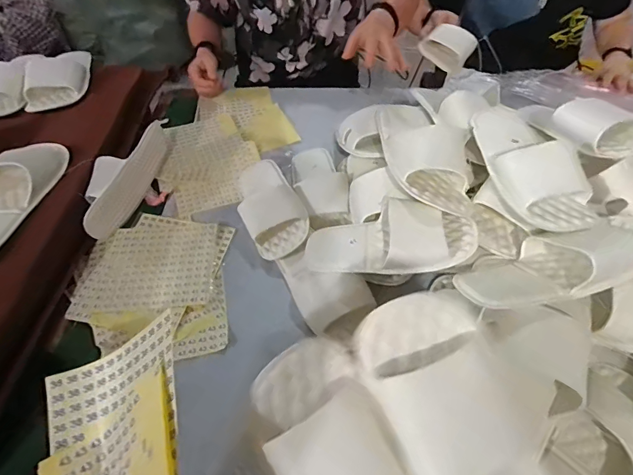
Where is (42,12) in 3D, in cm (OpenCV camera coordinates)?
(-68.5, -56.3, 97.3)

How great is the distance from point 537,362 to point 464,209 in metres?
0.21

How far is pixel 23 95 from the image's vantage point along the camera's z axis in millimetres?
759

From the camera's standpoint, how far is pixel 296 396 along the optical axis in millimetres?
361

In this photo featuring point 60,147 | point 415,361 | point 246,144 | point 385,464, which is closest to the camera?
point 385,464

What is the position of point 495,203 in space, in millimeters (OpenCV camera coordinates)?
(243, -48, 562)

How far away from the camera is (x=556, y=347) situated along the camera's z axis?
1.495ft

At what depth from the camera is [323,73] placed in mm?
1067

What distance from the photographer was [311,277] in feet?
1.95

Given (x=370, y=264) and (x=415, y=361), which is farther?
(x=370, y=264)

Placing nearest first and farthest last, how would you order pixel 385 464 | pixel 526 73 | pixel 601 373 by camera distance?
pixel 385 464
pixel 601 373
pixel 526 73

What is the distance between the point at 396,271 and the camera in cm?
53.3

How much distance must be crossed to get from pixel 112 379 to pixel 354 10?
0.97m

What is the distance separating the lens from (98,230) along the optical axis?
2.110 ft

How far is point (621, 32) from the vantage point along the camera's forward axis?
3.740 ft

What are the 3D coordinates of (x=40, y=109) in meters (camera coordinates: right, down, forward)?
(-0.520, -0.241, 0.743)

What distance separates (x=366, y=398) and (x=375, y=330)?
0.183ft

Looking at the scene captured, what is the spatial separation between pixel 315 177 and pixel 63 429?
1.607ft

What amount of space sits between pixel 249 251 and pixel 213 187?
17.0 cm

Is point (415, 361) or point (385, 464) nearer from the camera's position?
point (385, 464)

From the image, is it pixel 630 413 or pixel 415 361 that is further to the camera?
pixel 630 413

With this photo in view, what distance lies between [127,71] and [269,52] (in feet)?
1.16

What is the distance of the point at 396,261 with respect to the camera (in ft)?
1.72
